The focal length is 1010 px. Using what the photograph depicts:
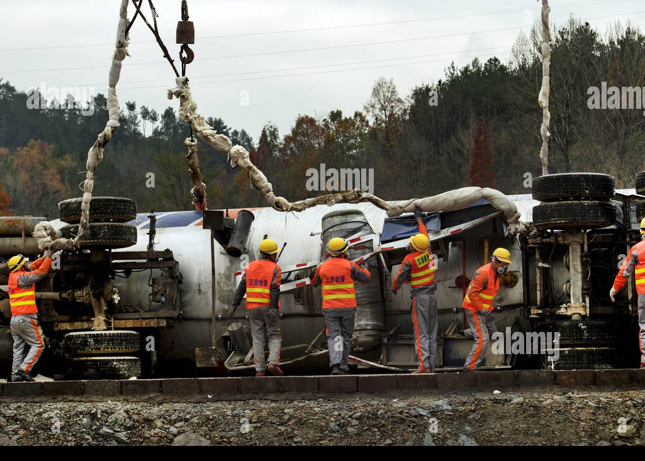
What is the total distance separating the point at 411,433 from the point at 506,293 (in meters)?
4.33

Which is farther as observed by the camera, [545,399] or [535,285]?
[535,285]

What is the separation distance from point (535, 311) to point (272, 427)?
187 inches

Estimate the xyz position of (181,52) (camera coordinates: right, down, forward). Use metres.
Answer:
(-2.04, -2.57, 14.59)

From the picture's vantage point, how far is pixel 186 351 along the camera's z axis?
1663cm

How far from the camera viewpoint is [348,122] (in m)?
50.9

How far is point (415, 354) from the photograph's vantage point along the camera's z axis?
50.1ft

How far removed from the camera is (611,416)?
11647mm

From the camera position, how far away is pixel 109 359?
15326mm

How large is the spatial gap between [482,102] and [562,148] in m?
11.0

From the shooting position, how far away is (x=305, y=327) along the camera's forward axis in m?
16.1

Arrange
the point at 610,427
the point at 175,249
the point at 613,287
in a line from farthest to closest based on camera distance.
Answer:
the point at 175,249, the point at 613,287, the point at 610,427

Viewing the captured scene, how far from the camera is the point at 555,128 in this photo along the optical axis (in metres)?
39.6

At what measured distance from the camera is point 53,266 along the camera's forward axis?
16467 millimetres

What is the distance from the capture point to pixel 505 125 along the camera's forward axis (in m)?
47.4

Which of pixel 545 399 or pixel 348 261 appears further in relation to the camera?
pixel 348 261

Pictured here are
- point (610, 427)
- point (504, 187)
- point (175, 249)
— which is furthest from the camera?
point (504, 187)

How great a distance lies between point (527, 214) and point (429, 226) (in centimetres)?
163

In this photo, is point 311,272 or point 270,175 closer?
point 311,272

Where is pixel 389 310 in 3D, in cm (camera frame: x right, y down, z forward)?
(104, 124, 1570)

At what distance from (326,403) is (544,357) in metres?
3.88

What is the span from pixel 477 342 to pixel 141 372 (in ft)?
18.5

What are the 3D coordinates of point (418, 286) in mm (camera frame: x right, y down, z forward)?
(1358, 795, 14342)
